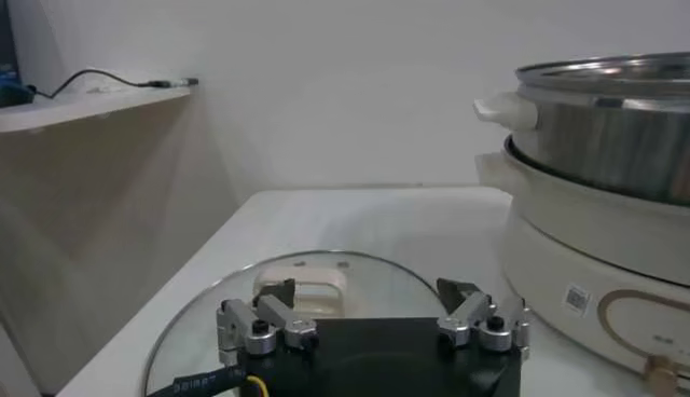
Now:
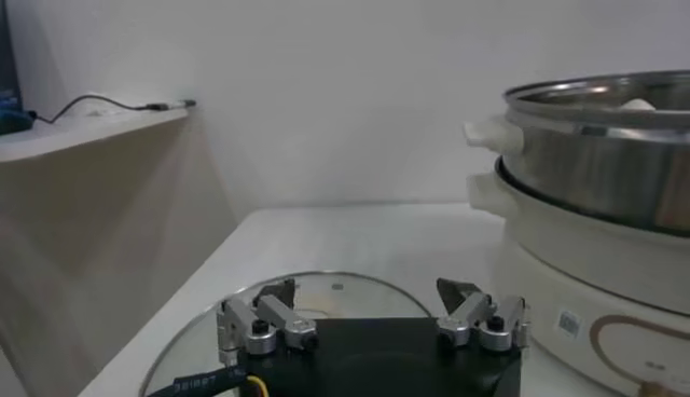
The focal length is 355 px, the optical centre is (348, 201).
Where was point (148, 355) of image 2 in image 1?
[153, 328]
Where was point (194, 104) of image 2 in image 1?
[197, 82]
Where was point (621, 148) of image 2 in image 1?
[637, 120]
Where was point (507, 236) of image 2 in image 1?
[514, 215]
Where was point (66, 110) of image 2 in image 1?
[66, 85]
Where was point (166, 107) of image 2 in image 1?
[169, 85]
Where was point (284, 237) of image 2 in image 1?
[287, 218]
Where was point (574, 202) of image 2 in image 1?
[586, 176]
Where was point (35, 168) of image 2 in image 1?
[34, 146]
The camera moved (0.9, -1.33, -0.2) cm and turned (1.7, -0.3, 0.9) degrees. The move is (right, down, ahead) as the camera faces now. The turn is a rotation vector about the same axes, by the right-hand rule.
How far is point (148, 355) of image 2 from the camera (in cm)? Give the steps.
Match in image 1: (153, 328)
Lens distortion: small
With the camera's turn undone = (153, 328) rotated by (-1.7, 0.3, -0.9) degrees = (155, 343)
Parallax in y = 343 - 355 = -12 px
Pixels from centre = 343 - 201 = 142 px
Depth = (focal length * move down - pixels from centre * move ahead) / parallax = (355 * (-1.33) - 142 * (-0.2)) / (-12) = (-472.15 - (-28.4)) / (-12) = -443.75 / (-12) = 37.0 cm
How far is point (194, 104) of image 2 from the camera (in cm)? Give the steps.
Match in image 1: (197, 82)
Lens distortion: small
With the camera's turn undone = (197, 82) rotated by (-1.7, 0.3, -0.9) degrees = (199, 96)
Parallax in y = 96 - 104 = -8 px, too small to triangulate
Depth by eye ~ 66.2 cm
